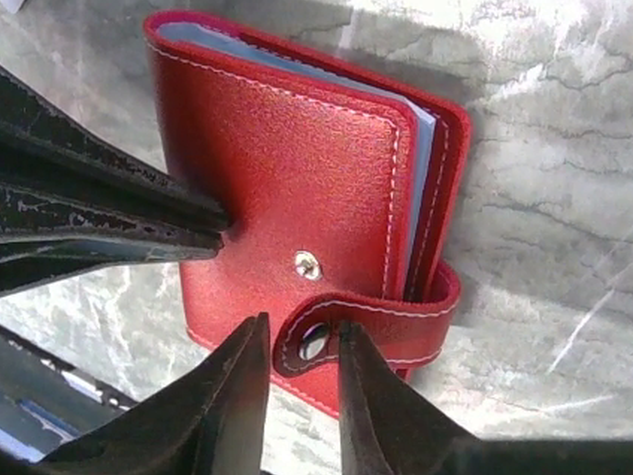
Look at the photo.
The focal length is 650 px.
> What's the lateral misalignment of the card holder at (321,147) relative to the jaws?
0.5 centimeters to the right.
> The card holder — depth?
13.6 centimeters.
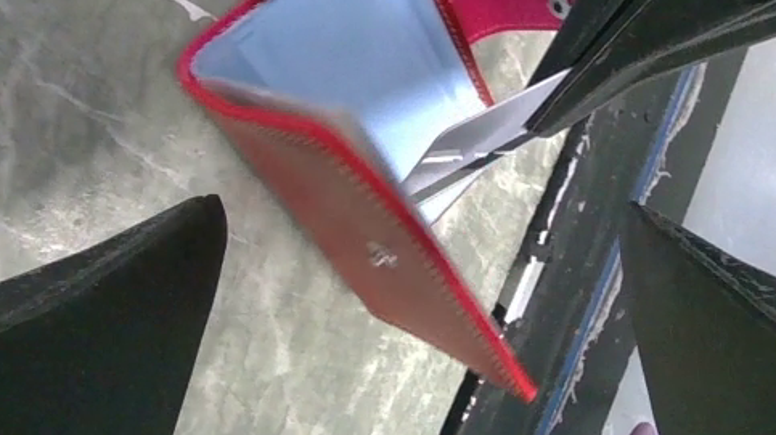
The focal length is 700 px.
> What's the lateral misalignment of the pink strap relative to the jaws?
2.9 centimeters to the right.
> The card holder at (347,39) — depth?
21.3 centimeters.
